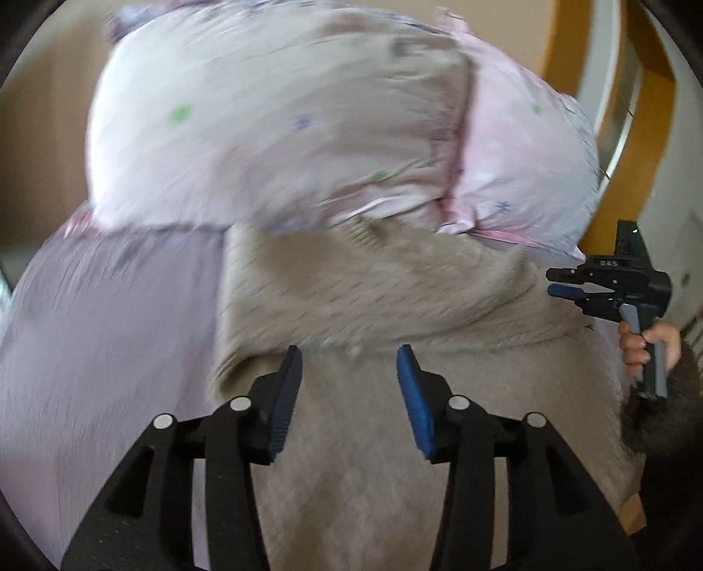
What distance separates the sweater at (378,299) from the camera? (Unit: cm) Digits only.
Answer: 26.2
Let me know the depth of point (393,170). (Unit: cm) Digits only.
Answer: 31.6
What depth does the camera see point (404,497) at? (Unit: cm) Digits only.
Answer: 13.0
Need to know the nearer one: point (157,219) or point (193,350).
Answer: point (193,350)
is point (523,196) behind point (314,113) depth-wise
True or false?
Answer: True
Estimate how far from the lens point (371,126) is. (Unit: cm) Digits only.
Answer: 27.4
